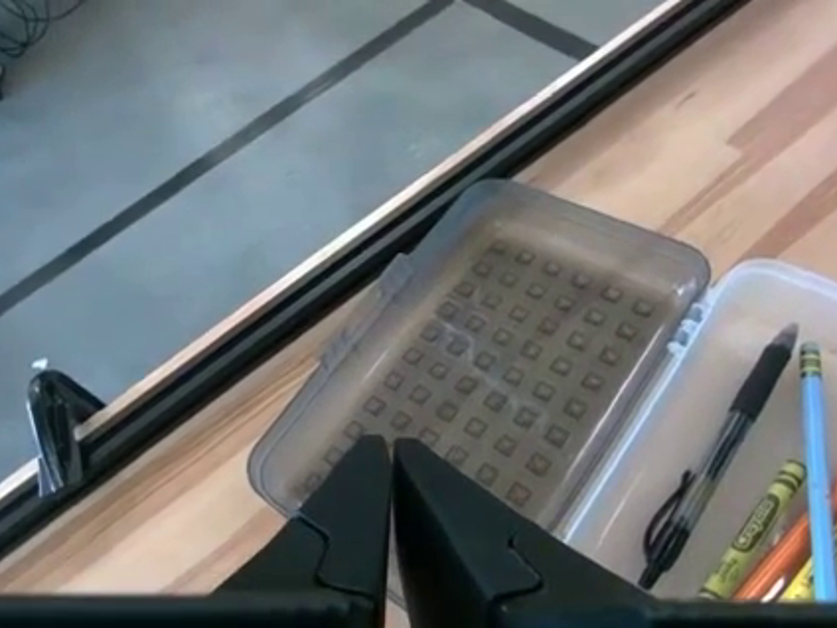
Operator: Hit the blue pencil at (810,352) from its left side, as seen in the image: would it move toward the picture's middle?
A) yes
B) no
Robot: B
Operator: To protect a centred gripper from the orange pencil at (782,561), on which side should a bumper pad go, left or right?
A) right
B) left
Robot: A
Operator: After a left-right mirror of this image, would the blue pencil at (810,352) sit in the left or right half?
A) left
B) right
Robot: A
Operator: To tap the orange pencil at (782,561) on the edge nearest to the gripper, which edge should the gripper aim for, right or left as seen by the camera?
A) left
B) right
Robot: A
